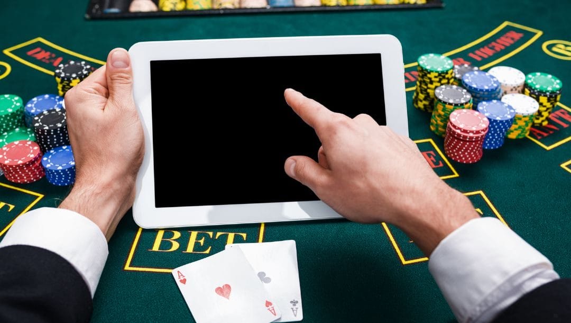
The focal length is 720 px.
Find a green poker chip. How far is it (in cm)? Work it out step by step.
Location: (543, 82)
Edges: (525, 78), (562, 86)
Span in the image = √((562 - 525)² + (86 - 78)²) = 38 px
True span ≈ 4.1 cm
Distance from the camera = focal length · true span / span in the image = 720 · 4.1 / 38 = 77.7 cm
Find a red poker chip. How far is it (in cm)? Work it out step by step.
Location: (469, 120)
Edges: (450, 116), (489, 125)
Span in the image = √((489 - 450)² + (125 - 116)²) = 40 px
True span ≈ 4.0 cm
Distance from the camera = focal length · true span / span in the image = 720 · 4.0 / 40 = 72.0 cm
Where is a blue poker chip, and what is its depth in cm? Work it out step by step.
Location: (497, 110)
Edges: (478, 106), (515, 115)
Span in the image = √((515 - 478)² + (115 - 106)²) = 38 px
True span ≈ 4.0 cm
Distance from the camera = focal length · true span / span in the image = 720 · 4.0 / 38 = 75.8 cm
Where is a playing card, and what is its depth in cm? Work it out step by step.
Location: (225, 290)
Edges: (173, 270), (279, 312)
Span in the image = √((279 - 173)² + (312 - 270)²) = 114 px
True span ≈ 9.3 cm
Distance from the camera = focal length · true span / span in the image = 720 · 9.3 / 114 = 58.7 cm
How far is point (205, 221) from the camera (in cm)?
63.6
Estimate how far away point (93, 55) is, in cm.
89.9
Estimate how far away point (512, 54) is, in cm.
90.1
